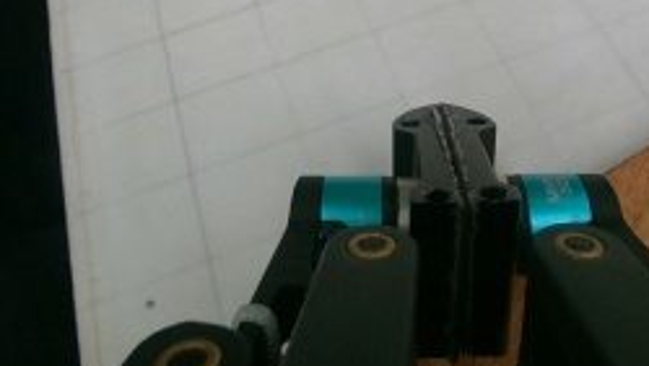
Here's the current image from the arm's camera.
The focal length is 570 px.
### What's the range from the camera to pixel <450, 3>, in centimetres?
It's 12.8cm away.

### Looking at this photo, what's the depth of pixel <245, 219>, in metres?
Maybe 0.117m.

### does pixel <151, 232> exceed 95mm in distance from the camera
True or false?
true

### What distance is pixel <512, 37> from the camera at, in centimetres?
Roughly 12.2cm.

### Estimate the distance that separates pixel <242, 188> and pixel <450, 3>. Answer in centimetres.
Around 6.4cm, point to point.

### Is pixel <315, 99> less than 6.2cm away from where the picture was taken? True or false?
false

